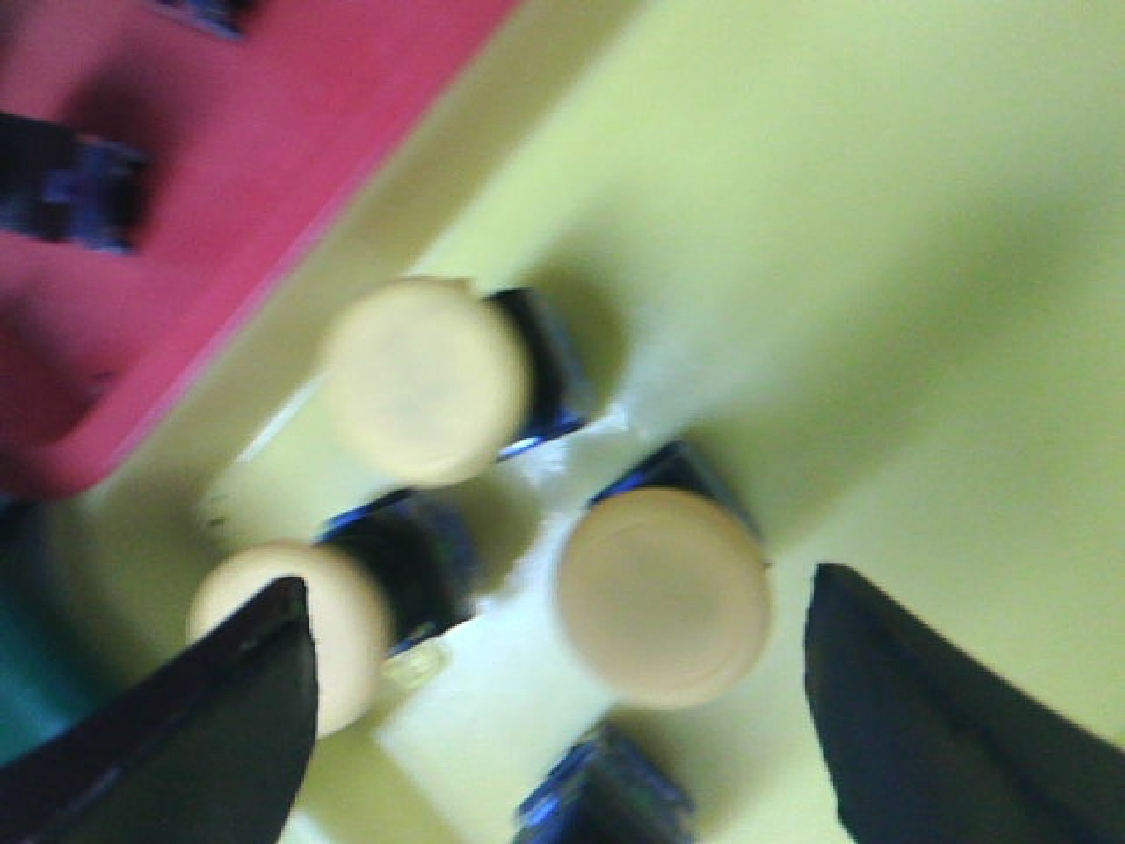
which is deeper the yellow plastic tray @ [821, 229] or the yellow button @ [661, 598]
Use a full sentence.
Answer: Given the yellow plastic tray @ [821, 229] and the yellow button @ [661, 598], the farther one from the lens is the yellow plastic tray.
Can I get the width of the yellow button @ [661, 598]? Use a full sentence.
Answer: The span of the yellow button @ [661, 598] from edge to edge is 40 mm.
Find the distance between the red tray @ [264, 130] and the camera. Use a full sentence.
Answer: The image puts the red tray @ [264, 130] at a depth of 236 mm.
